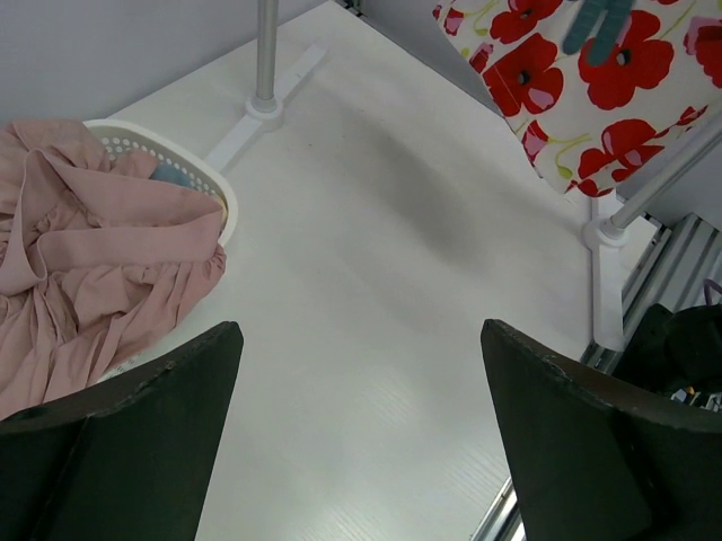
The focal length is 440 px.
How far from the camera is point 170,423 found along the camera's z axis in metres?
0.10

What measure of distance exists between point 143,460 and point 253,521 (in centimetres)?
39.7

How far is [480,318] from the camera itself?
0.56 m

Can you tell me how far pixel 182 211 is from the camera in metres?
0.44

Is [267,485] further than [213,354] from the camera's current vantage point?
Yes

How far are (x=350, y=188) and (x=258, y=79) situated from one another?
0.628ft

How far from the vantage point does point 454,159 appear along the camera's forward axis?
67.6 centimetres

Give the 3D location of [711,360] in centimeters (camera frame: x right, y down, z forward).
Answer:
(36.5, 10.0, 44.3)

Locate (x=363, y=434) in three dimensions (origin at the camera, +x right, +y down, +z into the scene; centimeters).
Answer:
(0.4, 18.3, 46.9)

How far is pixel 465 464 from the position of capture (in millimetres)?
471

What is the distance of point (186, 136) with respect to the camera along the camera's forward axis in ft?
2.01

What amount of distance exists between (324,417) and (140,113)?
1.609 ft

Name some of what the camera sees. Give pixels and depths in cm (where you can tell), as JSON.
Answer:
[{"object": "hanging skirt", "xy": [564, 91]}, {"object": "laundry basket", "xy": [159, 145], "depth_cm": 50.0}, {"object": "pink garment", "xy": [103, 259], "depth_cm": 39.4}]

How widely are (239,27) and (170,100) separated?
0.17 meters

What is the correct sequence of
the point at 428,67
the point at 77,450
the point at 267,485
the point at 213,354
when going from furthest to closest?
the point at 428,67, the point at 267,485, the point at 213,354, the point at 77,450

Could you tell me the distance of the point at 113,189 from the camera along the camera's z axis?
40.1 cm

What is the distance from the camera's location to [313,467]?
44.5 centimetres

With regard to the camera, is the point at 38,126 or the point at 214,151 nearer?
the point at 38,126
